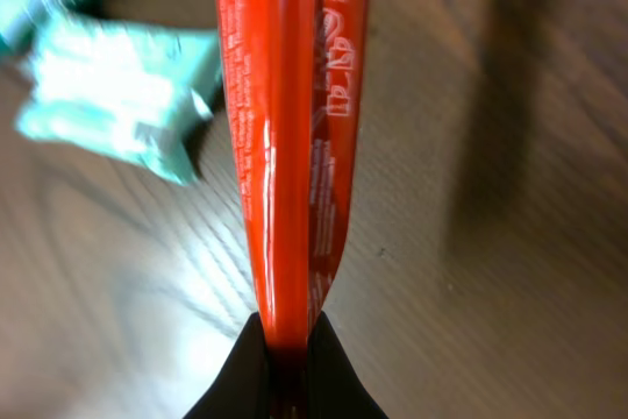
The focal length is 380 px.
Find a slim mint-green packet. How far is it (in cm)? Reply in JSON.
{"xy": [127, 76], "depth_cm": 19.8}
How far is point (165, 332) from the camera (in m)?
0.225
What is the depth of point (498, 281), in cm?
17.5
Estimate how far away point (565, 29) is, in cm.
16.5
